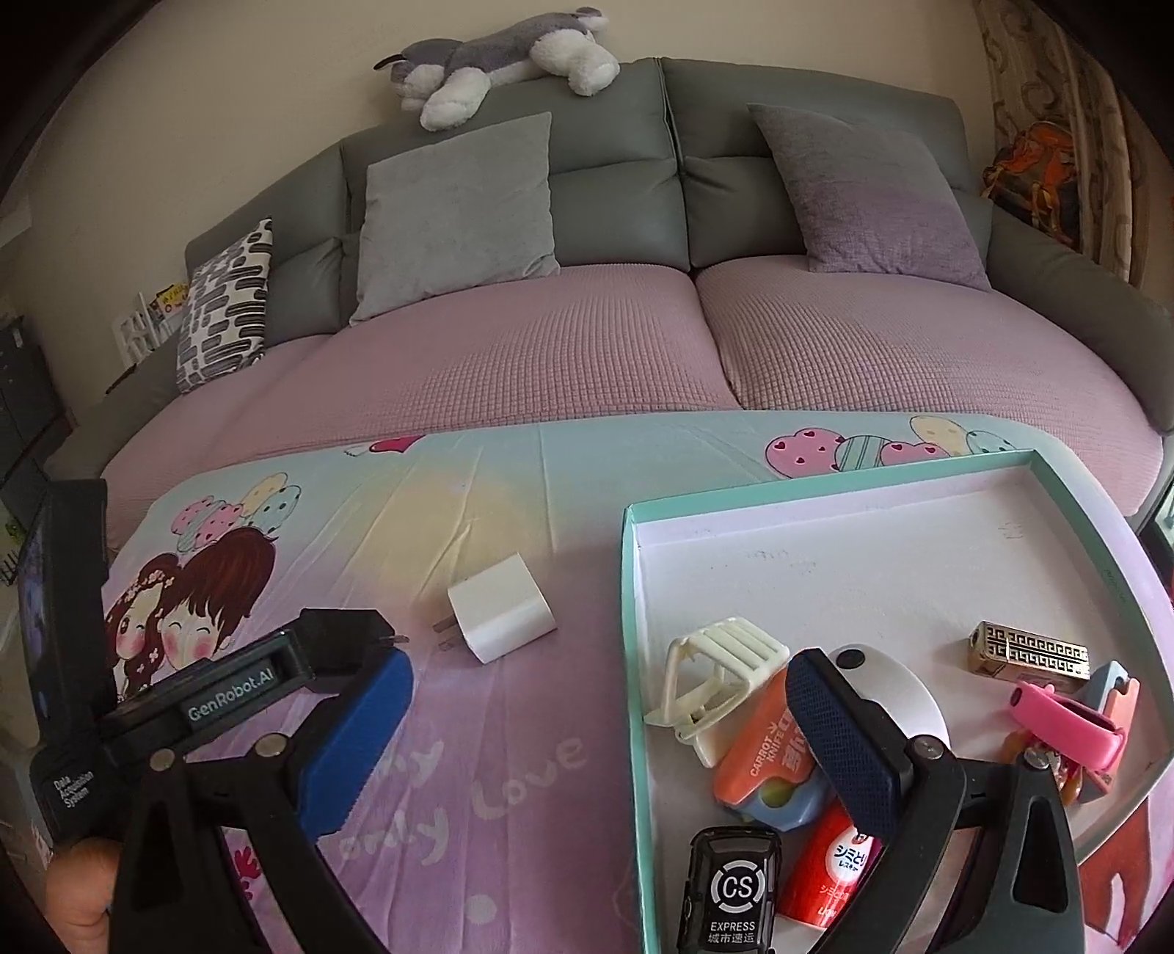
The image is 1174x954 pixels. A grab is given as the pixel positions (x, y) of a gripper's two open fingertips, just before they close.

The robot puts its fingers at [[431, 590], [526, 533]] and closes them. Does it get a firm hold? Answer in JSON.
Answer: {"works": false, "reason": "misses"}

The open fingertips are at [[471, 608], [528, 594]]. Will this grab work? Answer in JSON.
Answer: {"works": false, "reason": "too_narrow"}

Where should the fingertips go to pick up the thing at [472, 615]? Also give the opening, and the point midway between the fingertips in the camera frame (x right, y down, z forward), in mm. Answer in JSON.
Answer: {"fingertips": [[448, 643], [560, 586]], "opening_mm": 63, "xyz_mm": [-45, 48, 219]}

